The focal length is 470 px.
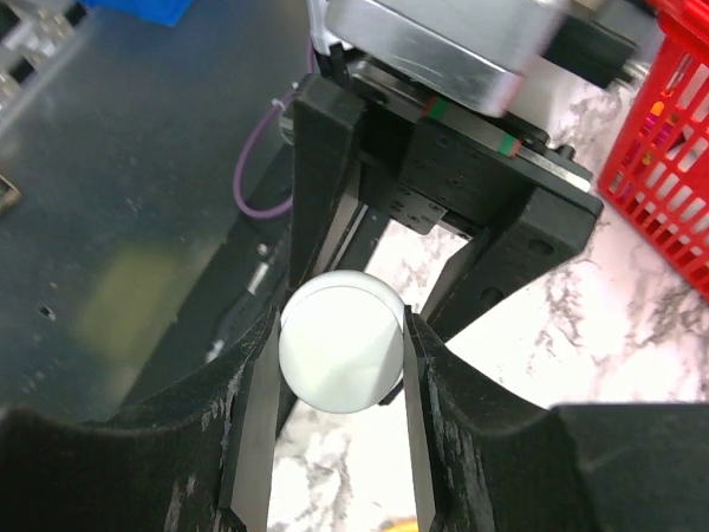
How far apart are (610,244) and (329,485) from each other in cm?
38.0

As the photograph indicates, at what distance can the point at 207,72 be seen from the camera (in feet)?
2.033

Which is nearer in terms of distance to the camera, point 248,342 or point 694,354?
point 248,342

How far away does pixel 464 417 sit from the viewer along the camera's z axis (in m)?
0.069

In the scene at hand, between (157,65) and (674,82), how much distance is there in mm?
602

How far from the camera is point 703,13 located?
11.31 inches

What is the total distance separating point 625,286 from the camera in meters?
0.473

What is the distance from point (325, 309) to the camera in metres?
0.141

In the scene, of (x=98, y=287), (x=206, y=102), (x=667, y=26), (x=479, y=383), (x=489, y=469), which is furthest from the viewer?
(x=206, y=102)

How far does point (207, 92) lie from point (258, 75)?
2.76 inches

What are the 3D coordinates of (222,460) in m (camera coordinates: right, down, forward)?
(-0.022, 0.033, 0.079)

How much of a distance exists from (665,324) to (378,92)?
1.478ft

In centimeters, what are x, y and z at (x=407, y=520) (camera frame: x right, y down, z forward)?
(4.7, 22.6, 40.8)

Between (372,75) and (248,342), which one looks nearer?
(248,342)

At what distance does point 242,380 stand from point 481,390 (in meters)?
0.047

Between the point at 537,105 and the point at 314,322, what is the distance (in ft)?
0.293

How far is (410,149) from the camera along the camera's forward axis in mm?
154

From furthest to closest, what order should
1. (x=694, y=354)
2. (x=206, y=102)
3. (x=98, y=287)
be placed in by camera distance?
(x=206, y=102) > (x=98, y=287) > (x=694, y=354)

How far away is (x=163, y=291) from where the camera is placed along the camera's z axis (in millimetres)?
505

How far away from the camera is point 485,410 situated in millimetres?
73

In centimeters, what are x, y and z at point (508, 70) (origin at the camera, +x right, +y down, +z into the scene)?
(2.8, -3.6, 8.4)

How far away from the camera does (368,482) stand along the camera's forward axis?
0.423 m
